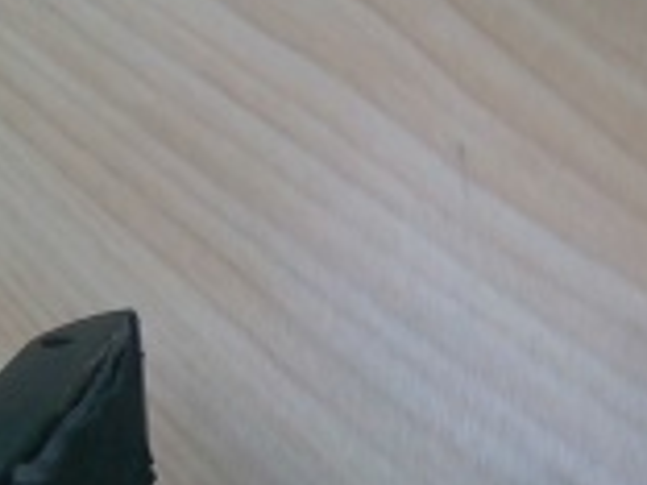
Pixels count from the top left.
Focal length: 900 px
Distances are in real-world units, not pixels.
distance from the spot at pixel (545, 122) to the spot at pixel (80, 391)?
~3.9in

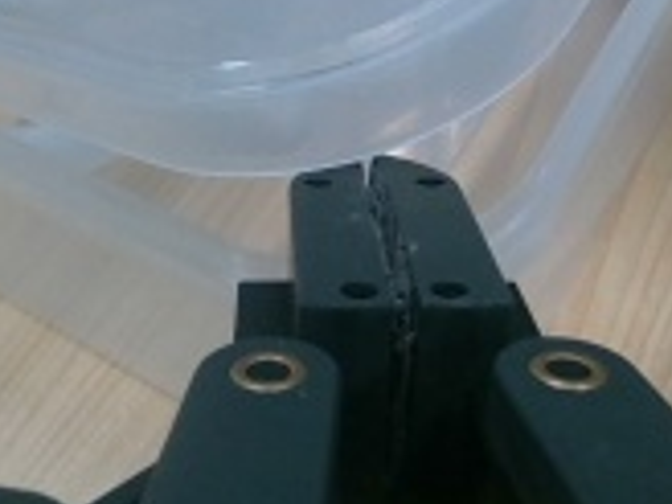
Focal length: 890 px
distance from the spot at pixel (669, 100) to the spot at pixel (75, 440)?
~7.5in

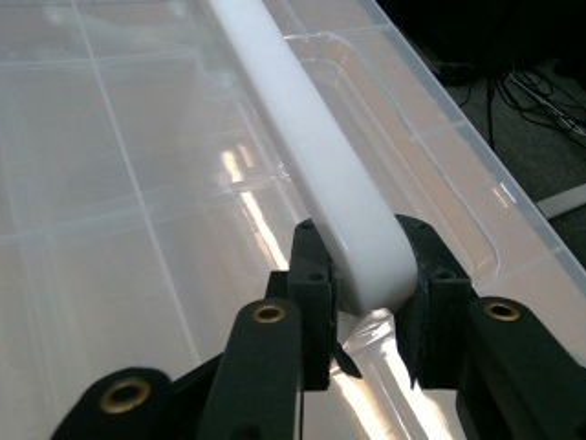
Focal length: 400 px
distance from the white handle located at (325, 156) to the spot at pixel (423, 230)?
~1.3in

